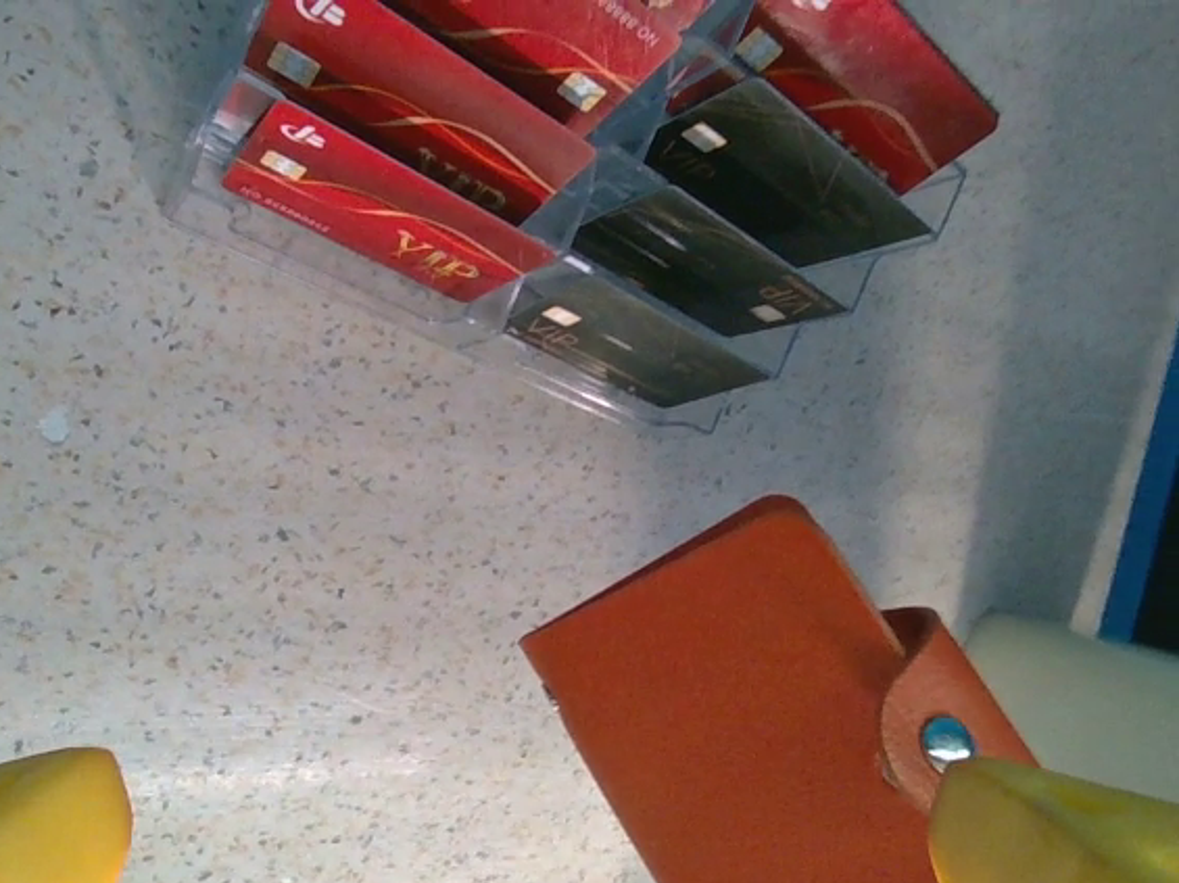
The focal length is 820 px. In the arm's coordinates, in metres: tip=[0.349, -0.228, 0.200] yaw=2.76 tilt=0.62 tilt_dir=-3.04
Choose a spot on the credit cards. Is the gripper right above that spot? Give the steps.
Credit cards: at (401, 209)
Going straight down, the gripper lands at: (205, 507)
Offset right in the picture ≈ 0.052 m
Offset up in the picture ≈ 0.086 m
Picture right, in the arm's axes = (cos(yaw), sin(yaw)) = (cos(2.76), sin(2.76)) = (-0.928, 0.372)
Picture up, in the arm's axes = (-sin(yaw), cos(yaw)) = (-0.372, -0.928)
Move = offset right * picture right + offset up * picture up = 0.052 * (-0.928, 0.372) + 0.086 * (-0.372, -0.928) = (-0.080, -0.060) m
New position = tip + move = (0.349, -0.228) + (-0.080, -0.060) = (0.269, -0.288) m
Distance to move = sqrt((-0.080)^2 + (-0.060)^2) = 0.100 m
Lined up (within 0.02 m)? 0.100 >= 0.02, so no
